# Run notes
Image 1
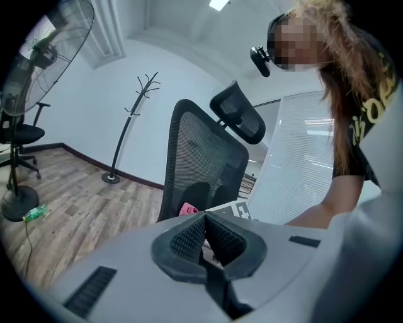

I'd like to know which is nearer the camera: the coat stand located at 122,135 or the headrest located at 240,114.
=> The headrest
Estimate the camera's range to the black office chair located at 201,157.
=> 0.369 m
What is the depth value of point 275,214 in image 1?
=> 0.857 m
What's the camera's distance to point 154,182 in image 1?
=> 1.560 m
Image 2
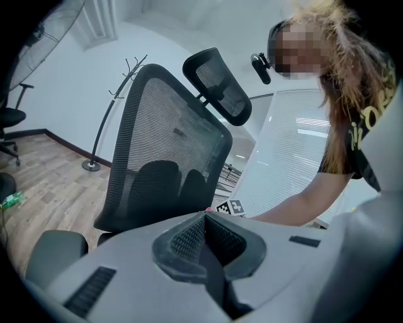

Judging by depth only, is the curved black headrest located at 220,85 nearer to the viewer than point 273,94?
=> Yes
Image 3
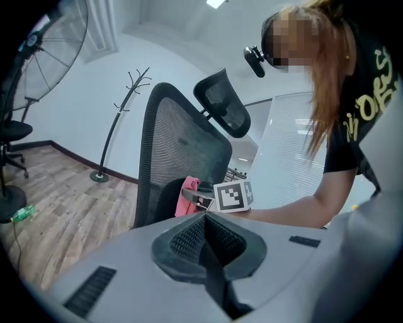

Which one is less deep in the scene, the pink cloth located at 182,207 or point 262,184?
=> The pink cloth located at 182,207
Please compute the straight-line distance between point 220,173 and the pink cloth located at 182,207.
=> 0.294 m
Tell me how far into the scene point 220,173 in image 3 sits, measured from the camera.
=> 0.510 m
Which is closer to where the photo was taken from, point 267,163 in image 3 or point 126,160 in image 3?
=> Point 267,163 in image 3
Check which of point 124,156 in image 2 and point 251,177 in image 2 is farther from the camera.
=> Point 251,177 in image 2
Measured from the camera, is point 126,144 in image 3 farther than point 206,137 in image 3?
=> Yes
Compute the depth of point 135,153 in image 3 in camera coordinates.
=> 1.318 m
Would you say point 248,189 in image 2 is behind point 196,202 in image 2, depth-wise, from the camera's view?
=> Yes
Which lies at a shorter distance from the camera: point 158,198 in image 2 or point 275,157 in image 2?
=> Point 158,198 in image 2
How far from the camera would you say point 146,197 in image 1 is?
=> 1.195 m
